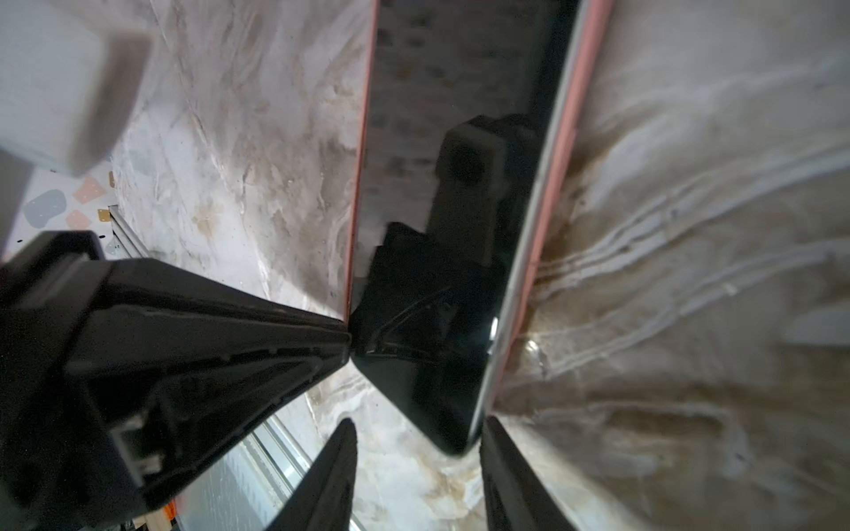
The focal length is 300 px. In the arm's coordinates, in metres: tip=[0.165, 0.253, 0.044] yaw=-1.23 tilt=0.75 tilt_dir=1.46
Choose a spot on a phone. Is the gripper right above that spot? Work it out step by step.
Phone: at (479, 80)
Where the gripper would land: (445, 407)
Error right in the image: about 0.009 m
Error up in the image: about 0.099 m
Image right, in the arm's axes = (cos(yaw), sin(yaw)) = (cos(-1.23), sin(-1.23)) = (0.334, -0.942)
Image up, in the arm's axes = (-sin(yaw), cos(yaw)) = (0.942, 0.334)
Move = error right * image right + error up * image up = 0.009 * (0.334, -0.942) + 0.099 * (0.942, 0.334) = (0.096, 0.025) m
New position = tip + move = (0.165, 0.253) + (0.096, 0.025) = (0.261, 0.278) m
Distance to move = sqrt(0.096^2 + 0.025^2) = 0.099 m
Lined up (within 0.02 m)? 0.099 >= 0.02, so no
